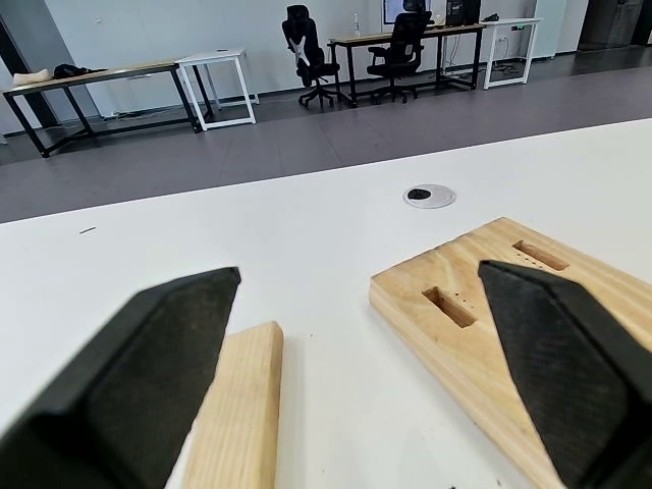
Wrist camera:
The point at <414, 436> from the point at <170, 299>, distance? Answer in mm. Around 151 millimetres
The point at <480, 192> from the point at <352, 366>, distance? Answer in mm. Around 281 millimetres
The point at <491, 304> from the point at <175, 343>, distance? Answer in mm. Around 84 millimetres
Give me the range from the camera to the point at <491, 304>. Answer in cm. Around 9.2 centimetres
